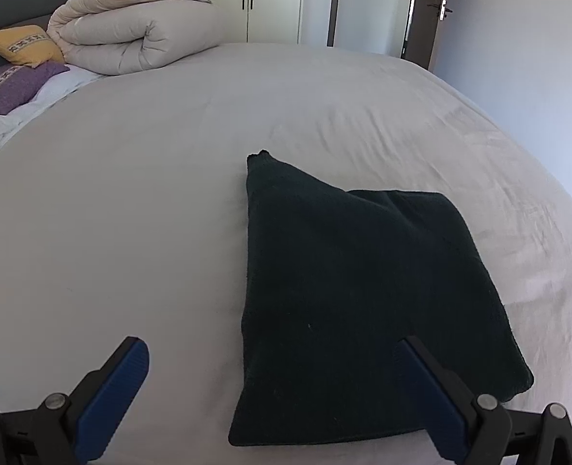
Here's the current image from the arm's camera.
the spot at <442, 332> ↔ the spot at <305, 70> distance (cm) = 84.4
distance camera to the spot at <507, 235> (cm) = 34.2
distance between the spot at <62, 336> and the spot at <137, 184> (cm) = 21.7
